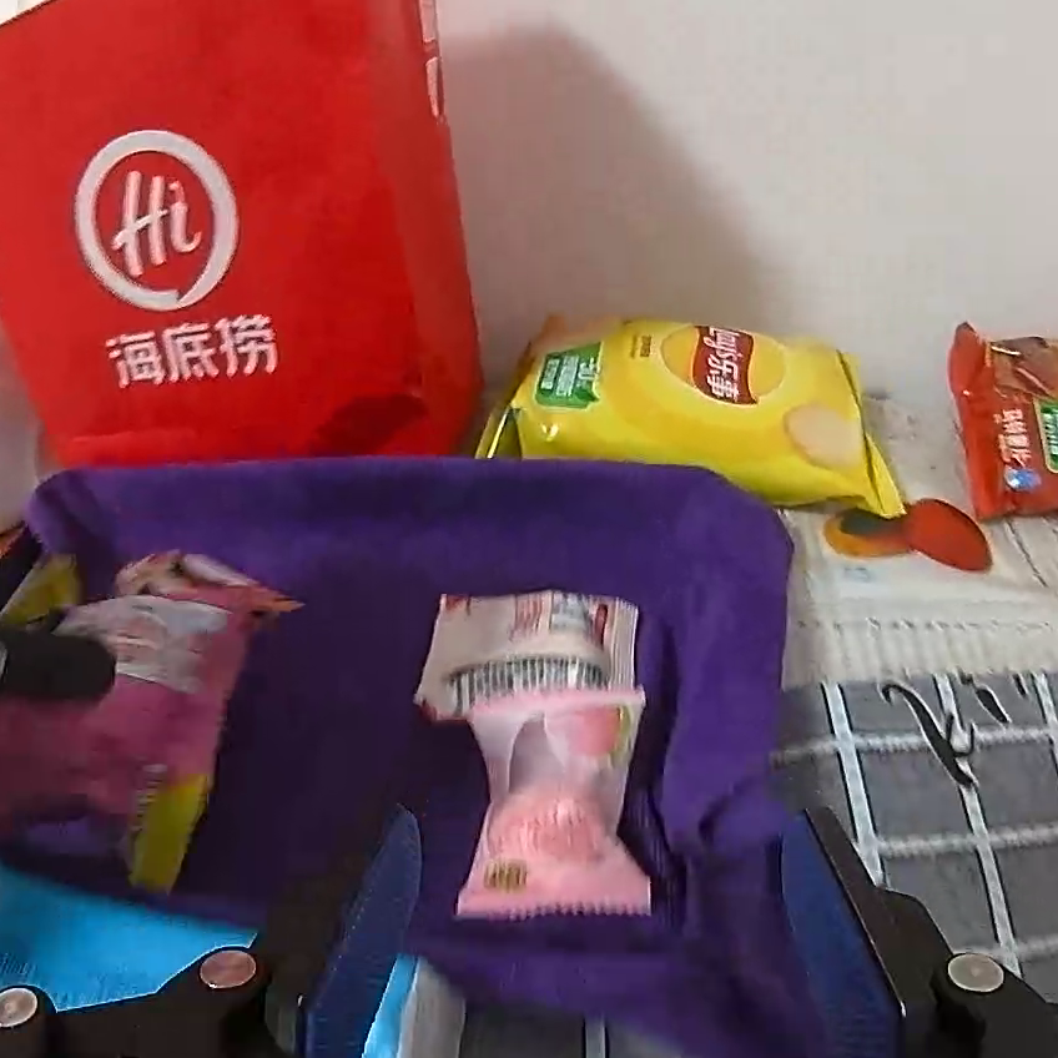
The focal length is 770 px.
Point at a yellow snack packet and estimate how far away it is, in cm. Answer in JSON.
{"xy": [770, 414], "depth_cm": 33.5}
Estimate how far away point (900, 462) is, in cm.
38.0
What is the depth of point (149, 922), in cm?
15.0
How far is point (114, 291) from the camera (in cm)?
27.0
